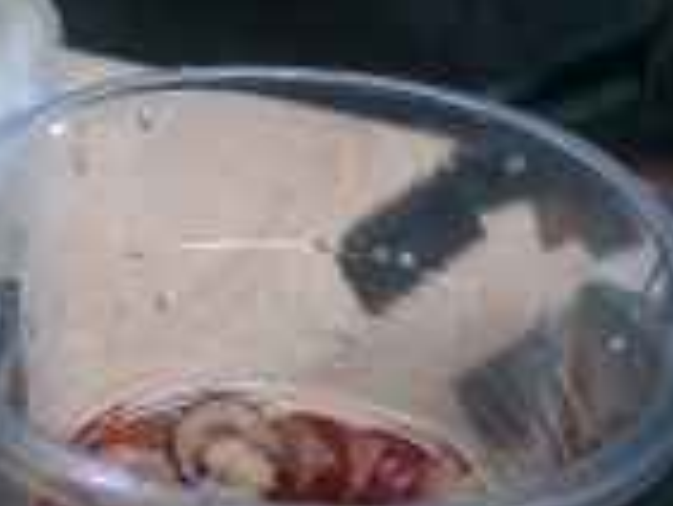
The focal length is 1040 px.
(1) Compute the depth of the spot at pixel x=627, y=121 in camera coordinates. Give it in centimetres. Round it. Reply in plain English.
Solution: The camera sees the spot at pixel x=627, y=121 at a depth of 28 centimetres.
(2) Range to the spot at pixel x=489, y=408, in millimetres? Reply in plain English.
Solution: From where the picture was taken, the spot at pixel x=489, y=408 is about 98 millimetres away.
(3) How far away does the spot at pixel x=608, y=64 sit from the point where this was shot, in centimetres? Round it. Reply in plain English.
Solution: The distance from the camera to the spot at pixel x=608, y=64 is 29 centimetres.
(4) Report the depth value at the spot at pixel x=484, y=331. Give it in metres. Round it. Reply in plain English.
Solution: The spot at pixel x=484, y=331 lies at roughly 0.10 metres from the camera.
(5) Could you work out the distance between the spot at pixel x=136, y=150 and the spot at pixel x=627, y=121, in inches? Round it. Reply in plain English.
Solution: Going straight from the spot at pixel x=136, y=150 to the spot at pixel x=627, y=121 covers 8 inches.
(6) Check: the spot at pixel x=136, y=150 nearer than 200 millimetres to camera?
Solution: Yes.
